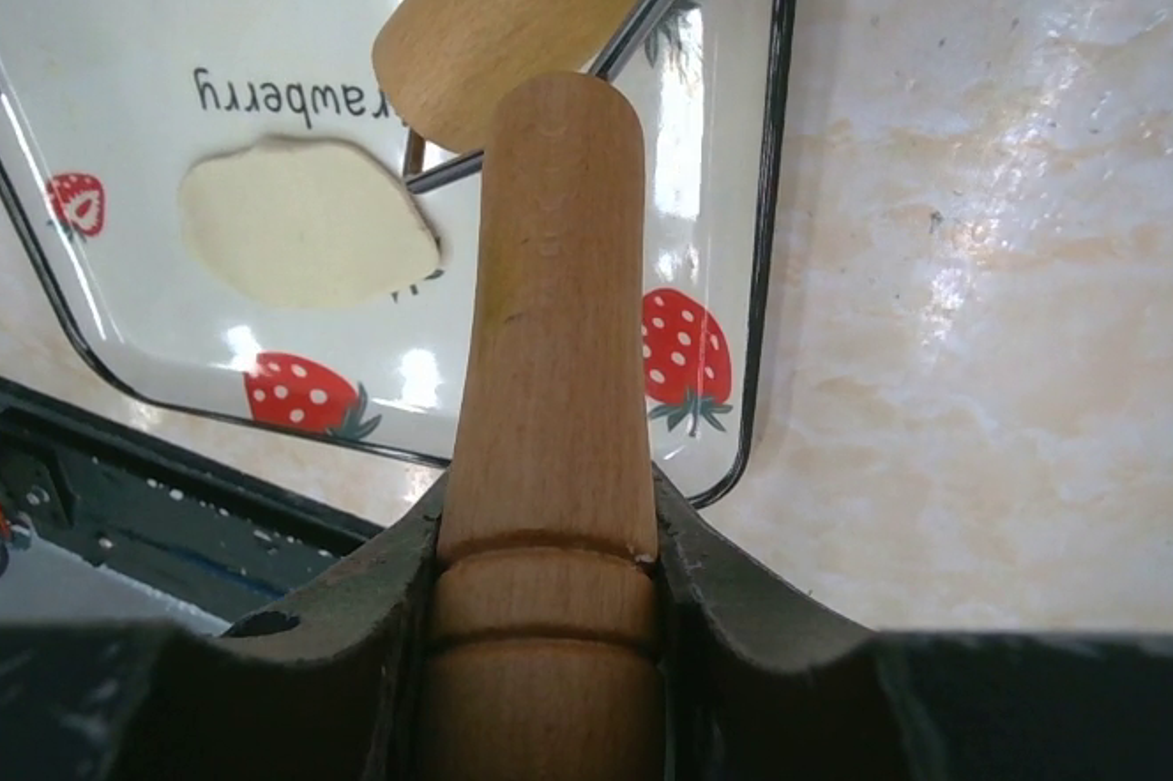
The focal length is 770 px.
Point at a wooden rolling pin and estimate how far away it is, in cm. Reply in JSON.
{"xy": [516, 591], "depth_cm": 8.6}
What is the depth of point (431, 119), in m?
0.169
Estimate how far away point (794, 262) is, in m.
0.261
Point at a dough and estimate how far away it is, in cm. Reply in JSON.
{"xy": [302, 227], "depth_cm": 31.7}
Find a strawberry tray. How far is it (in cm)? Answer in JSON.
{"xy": [136, 43], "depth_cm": 29.9}
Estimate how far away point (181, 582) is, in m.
0.523
